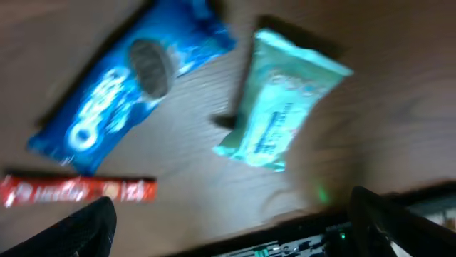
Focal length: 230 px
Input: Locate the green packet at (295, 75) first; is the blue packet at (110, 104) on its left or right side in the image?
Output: left
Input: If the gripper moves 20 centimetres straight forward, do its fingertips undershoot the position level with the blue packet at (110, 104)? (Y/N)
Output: N
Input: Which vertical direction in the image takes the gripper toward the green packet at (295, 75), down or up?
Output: up
